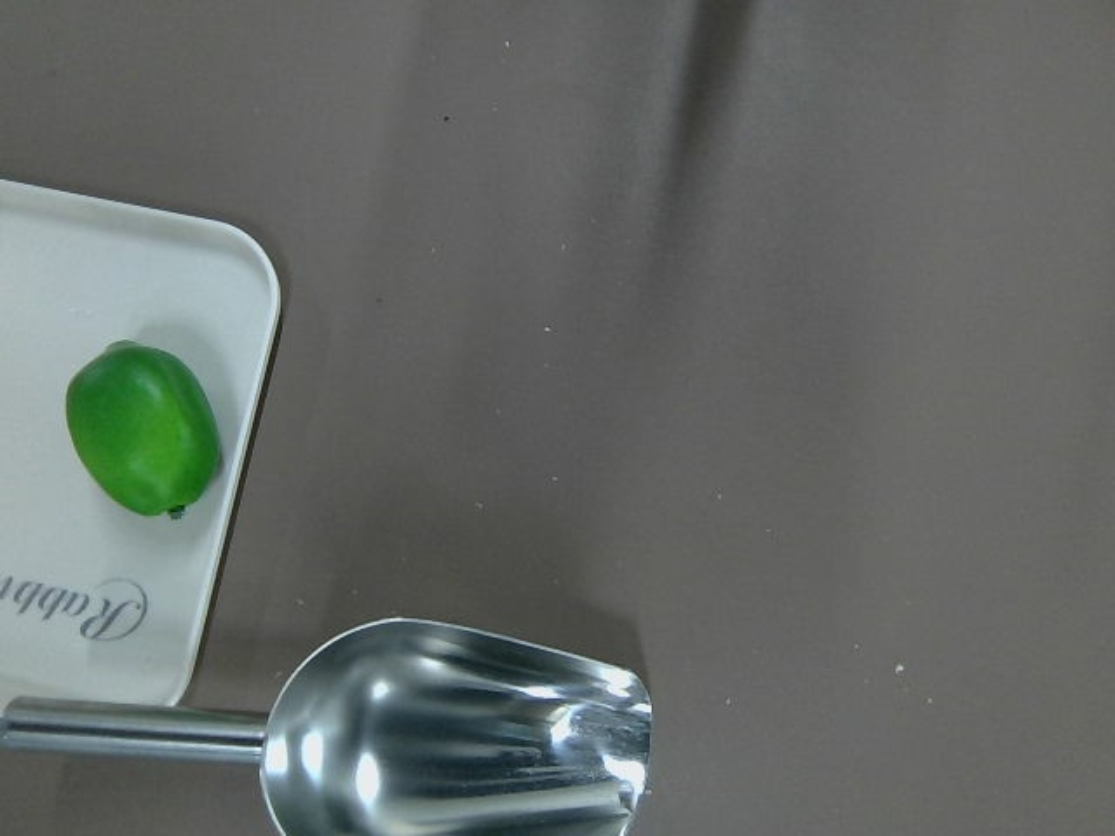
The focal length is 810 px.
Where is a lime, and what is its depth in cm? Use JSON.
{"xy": [145, 431], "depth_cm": 30.2}
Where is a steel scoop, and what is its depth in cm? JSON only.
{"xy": [462, 734], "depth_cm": 31.8}
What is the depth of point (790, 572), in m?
0.332
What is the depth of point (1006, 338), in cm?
33.5
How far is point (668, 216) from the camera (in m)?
0.346
